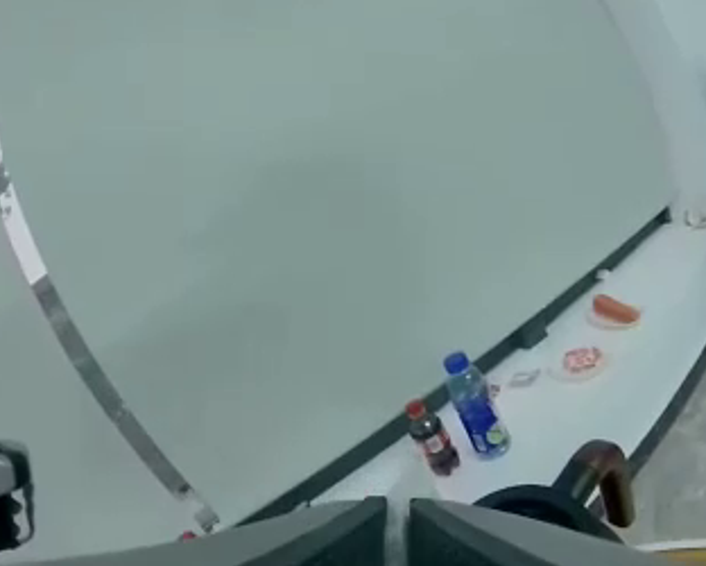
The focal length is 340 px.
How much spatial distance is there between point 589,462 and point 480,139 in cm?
70.7

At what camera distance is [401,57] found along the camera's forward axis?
66.4 centimetres

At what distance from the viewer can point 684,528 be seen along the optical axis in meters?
0.424

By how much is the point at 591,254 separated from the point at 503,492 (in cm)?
86.1

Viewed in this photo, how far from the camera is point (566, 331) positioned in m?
0.782

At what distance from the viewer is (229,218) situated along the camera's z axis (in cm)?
56.6

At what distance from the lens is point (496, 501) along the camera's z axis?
0.595ft

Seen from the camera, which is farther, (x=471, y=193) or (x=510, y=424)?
(x=471, y=193)

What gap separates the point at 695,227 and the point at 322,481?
152.4 cm

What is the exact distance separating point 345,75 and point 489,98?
1.119 feet

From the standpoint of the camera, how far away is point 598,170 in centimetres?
82.4

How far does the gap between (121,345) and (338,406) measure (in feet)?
1.273

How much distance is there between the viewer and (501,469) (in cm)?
49.9

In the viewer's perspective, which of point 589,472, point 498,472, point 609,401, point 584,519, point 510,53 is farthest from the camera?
point 510,53

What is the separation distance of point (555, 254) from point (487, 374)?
1.143ft

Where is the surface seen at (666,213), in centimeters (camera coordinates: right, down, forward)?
(123.3, -32.6, 104.5)

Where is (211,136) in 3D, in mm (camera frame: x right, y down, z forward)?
(-241, -250, 562)

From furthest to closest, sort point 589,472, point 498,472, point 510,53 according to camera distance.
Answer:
point 510,53 → point 498,472 → point 589,472

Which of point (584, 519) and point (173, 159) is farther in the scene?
point (173, 159)

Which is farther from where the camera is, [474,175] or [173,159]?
[474,175]

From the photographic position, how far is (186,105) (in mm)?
552

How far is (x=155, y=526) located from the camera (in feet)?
1.646

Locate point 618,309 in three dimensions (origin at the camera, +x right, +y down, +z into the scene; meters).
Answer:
(0.647, 0.046, 0.689)
